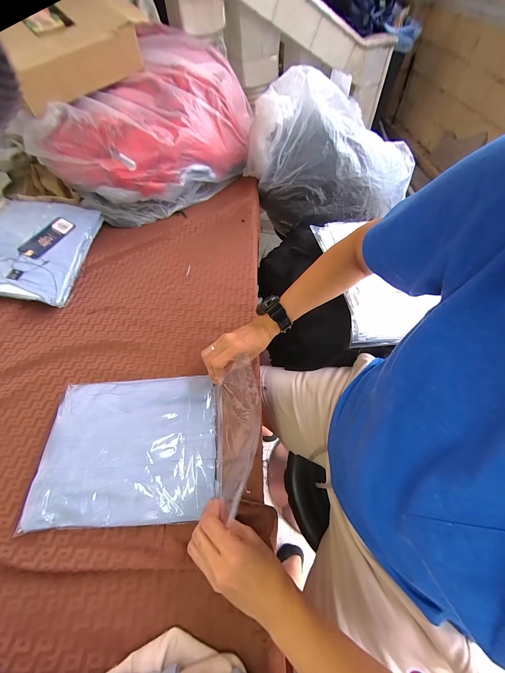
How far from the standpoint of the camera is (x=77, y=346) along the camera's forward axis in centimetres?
49.1

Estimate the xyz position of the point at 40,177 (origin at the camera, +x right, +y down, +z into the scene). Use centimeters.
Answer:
(-57.7, -43.4, 65.4)

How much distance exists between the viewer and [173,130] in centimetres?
53.2

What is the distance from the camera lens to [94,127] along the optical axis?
1.616 ft

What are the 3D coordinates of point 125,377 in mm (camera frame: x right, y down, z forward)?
(-244, 78, 459)

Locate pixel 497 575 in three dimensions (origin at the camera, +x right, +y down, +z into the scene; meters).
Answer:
(0.176, 0.172, 0.172)

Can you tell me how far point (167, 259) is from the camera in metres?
0.618

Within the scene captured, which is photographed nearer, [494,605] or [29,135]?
[494,605]

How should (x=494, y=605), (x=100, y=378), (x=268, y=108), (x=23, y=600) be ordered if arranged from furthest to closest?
1. (x=268, y=108)
2. (x=100, y=378)
3. (x=23, y=600)
4. (x=494, y=605)

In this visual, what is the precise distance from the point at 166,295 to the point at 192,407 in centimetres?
28.4

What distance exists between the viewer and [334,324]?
0.492 m

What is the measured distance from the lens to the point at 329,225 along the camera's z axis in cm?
61.4

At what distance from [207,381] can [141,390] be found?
11.7cm

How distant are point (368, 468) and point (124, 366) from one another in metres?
0.445

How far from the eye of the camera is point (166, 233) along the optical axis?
0.649m

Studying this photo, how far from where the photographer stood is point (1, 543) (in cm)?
33.2

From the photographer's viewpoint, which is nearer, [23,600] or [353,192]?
[23,600]

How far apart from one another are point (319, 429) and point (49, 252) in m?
0.701

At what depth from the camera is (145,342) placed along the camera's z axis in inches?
19.46

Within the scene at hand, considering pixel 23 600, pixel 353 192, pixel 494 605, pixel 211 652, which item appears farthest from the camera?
pixel 353 192

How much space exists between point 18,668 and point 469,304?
60.6 cm

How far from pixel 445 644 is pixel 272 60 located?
144.2 cm

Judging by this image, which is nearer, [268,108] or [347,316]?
[347,316]
